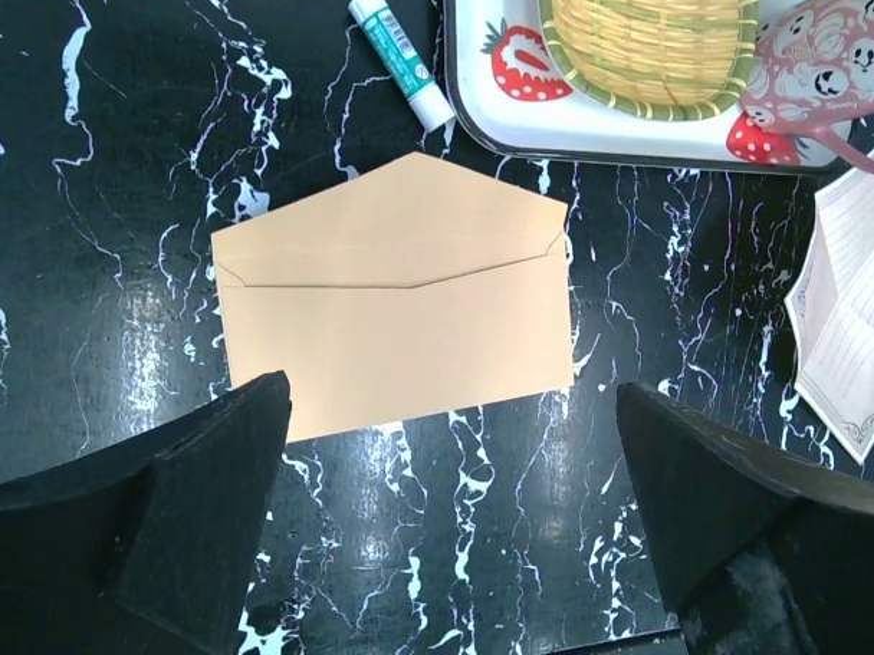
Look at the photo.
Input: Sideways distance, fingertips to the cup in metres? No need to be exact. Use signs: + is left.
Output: -0.23
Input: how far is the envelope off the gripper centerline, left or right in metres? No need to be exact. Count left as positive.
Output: 0.03
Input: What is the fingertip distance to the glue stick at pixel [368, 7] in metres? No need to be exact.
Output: 0.25
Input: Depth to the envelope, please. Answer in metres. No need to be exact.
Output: 0.34
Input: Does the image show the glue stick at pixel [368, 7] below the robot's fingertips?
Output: no
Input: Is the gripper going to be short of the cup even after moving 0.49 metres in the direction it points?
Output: no
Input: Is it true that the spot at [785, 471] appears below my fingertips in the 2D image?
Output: yes
